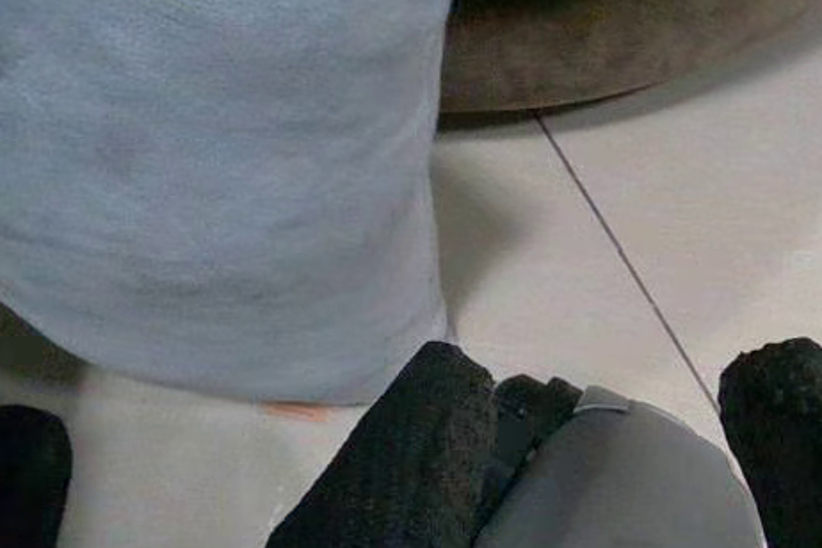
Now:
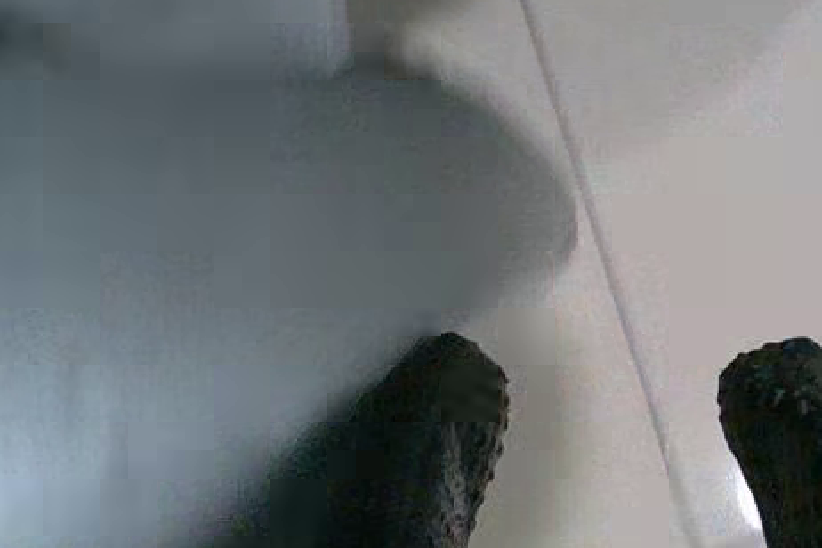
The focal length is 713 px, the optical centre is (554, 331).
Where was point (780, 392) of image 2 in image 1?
on the gripper
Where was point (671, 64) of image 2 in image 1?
[741, 220]
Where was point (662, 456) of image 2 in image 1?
out of view
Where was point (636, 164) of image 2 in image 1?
[734, 326]
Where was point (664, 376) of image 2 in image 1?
out of view
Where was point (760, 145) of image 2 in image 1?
out of view
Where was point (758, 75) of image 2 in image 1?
out of view
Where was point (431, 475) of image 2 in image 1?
on the gripper
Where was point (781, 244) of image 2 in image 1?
out of view
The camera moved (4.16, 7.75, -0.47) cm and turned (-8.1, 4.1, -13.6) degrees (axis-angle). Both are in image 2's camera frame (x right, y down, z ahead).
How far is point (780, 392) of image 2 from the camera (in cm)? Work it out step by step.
Match in image 1: it moves with the camera, so can't triangulate
Estimated depth ≈ 8.6 cm
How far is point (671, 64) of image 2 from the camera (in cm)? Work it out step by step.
Match in image 1: (741, 220)
Lens distortion: small
With the camera's turn undone = (741, 220) rotated by (8.1, -4.1, 13.6) degrees = (725, 160)
Disparity in y = 160 − 64 = 96 px
Pixels from centre = 160 − 331 = -171 px
Depth = (focal length × move down − pixels from centre × move ahead) / disparity = (713 × 7.75 − (-171) × (-0.47)) / 96 = (5525.75 − 80.37) / 96 = 5445.38 / 96 = 56.7 cm
